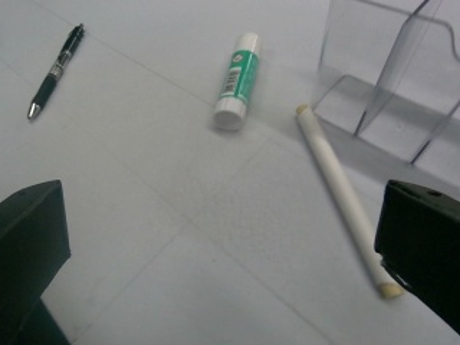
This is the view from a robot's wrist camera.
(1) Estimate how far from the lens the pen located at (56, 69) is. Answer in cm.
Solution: About 33.3 centimeters.
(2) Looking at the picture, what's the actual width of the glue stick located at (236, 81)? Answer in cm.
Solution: About 2.4 centimeters.
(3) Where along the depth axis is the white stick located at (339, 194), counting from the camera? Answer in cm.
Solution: About 20.8 centimeters.
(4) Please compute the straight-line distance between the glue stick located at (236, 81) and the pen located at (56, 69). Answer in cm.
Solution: About 20.0 centimeters.
